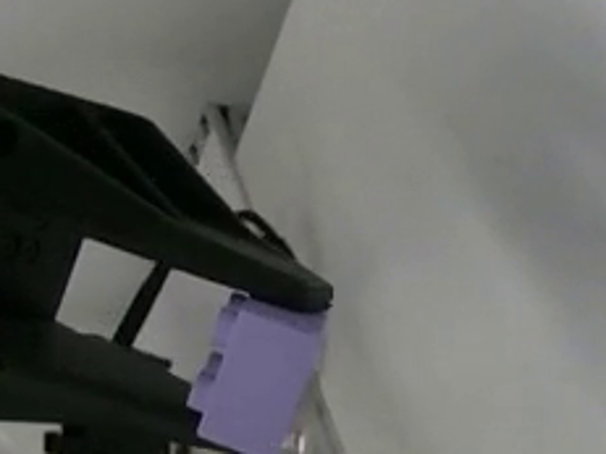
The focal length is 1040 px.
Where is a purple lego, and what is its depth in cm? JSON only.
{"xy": [266, 350], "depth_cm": 22.6}
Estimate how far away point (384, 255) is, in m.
0.601
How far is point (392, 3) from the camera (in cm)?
61.2
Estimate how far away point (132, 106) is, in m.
0.886
